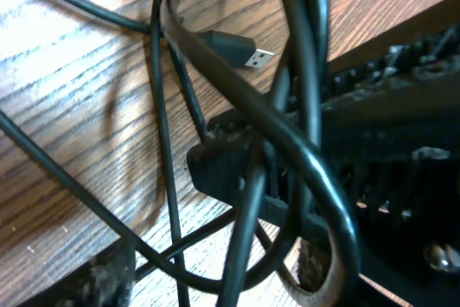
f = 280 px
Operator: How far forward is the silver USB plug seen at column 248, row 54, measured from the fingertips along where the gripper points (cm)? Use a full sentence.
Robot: For the fingertips to be even with the silver USB plug seen at column 248, row 54, the arm must advance 7 cm.
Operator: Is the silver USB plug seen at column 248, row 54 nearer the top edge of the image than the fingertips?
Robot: Yes.
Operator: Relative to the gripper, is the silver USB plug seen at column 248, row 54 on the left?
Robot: no
